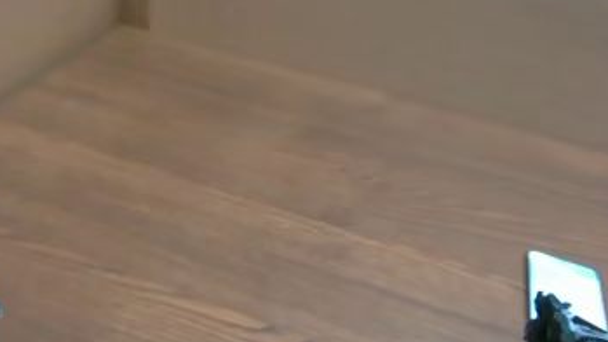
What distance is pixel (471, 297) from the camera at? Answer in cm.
61.1 cm
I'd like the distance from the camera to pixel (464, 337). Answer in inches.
22.3 in
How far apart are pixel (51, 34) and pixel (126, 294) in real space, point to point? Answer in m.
0.499 m
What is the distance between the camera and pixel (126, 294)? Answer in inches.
21.0 in
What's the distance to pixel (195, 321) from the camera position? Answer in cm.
52.3 cm
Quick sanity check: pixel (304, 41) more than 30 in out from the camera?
yes
